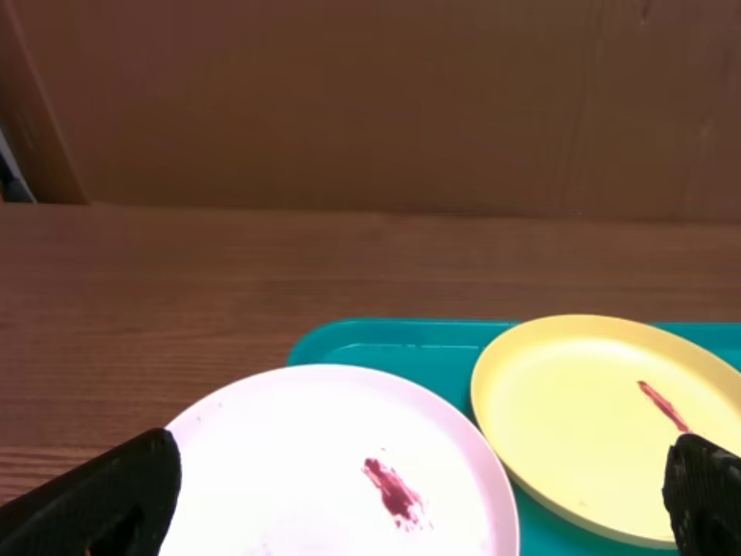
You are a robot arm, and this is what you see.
Query: Looking down the gripper's axis, how far ahead of the tips is the plate seen at [595, 385]? Tell me briefly.
Result: About 20.7 centimeters.
Query: Where's the plate seen at [595, 385] relative to the claw, left or right? Tell me briefly.
Result: Looks like right.
